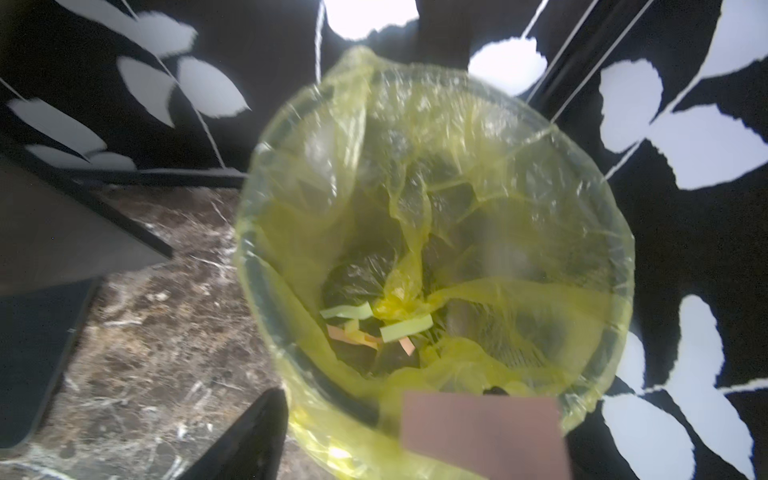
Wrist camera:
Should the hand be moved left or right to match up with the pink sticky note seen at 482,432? Pretty sure it's right.
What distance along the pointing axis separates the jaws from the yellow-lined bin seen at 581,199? 11.9 centimeters or so.
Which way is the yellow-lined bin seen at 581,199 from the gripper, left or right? Pretty sure it's right.
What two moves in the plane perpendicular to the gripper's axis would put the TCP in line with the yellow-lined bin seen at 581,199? It's 13.9 centimeters to the right and 3.1 centimeters up in the gripper's frame.
